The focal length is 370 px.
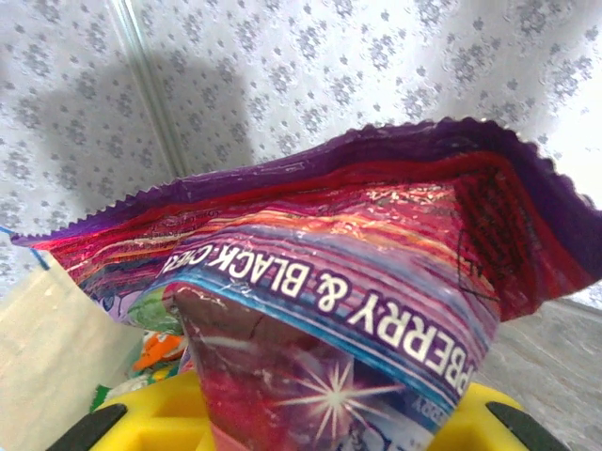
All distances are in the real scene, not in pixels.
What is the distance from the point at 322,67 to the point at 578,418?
618 millimetres

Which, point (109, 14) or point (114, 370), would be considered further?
point (109, 14)

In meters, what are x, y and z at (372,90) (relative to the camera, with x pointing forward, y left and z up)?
(0.559, -0.108, 0.207)

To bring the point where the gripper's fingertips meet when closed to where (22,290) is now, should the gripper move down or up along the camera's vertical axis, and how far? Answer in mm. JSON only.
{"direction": "down", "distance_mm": 28}

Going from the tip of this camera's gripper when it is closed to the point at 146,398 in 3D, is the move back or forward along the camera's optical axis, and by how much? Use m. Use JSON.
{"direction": "back", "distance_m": 0.028}

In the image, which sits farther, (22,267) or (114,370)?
(22,267)

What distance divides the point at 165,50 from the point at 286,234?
780 millimetres

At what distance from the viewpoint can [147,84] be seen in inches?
29.85

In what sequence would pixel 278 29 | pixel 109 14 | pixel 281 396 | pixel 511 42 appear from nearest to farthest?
pixel 281 396 → pixel 511 42 → pixel 278 29 → pixel 109 14

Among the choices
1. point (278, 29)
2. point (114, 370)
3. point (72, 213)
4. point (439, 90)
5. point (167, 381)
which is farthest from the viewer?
point (72, 213)

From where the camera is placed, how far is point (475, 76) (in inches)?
18.86

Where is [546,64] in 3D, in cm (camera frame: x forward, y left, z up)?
(43.5, -29.2, 19.4)

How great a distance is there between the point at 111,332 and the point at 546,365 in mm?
616

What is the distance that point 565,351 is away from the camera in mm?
555

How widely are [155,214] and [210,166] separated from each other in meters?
0.833

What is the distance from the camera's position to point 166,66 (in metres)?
0.734

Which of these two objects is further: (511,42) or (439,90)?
(439,90)

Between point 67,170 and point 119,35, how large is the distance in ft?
0.898

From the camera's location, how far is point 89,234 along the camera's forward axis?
0.081 m

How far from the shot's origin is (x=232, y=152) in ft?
2.635

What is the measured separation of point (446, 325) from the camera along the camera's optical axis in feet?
0.173

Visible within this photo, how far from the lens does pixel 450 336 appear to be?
5.3cm

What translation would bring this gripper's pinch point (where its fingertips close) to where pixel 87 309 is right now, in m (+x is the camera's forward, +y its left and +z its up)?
(0.332, 0.251, -0.062)

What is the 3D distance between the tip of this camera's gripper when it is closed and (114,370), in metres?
0.481

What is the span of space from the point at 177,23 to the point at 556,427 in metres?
0.861

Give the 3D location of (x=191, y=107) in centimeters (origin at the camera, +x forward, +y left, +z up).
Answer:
(77.5, 23.5, 25.1)

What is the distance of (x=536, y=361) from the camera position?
0.548m
